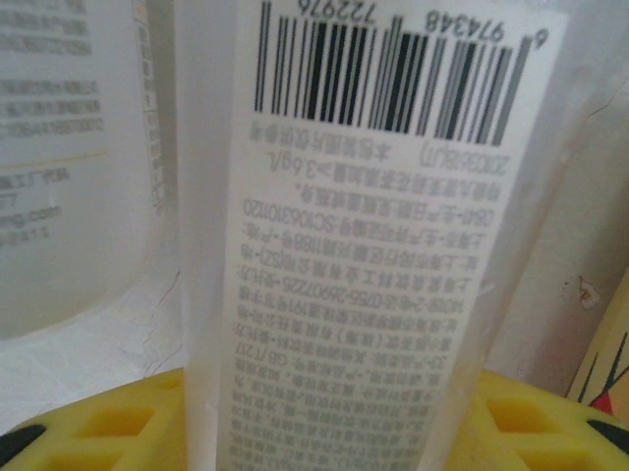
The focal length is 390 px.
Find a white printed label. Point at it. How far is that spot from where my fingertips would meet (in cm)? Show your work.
Where the fingertips would meet: pixel (312, 382), depth ≈ 9.3 cm
White printed label: pixel (385, 115), depth ≈ 4.6 cm
Forward = object depth - fingertip depth = 4.6 - 9.3 = -4.7 cm
Right of the fingertips ≈ 0.8 cm
Down from the fingertips ≈ -5.0 cm
Total distance = √(forward² + right² + down²) = √((-4.7)² + 0.8² + (-5.0)²) = 6.9 cm
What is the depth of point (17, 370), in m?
0.14
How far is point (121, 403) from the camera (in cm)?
6.9
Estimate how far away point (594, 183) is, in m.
0.10
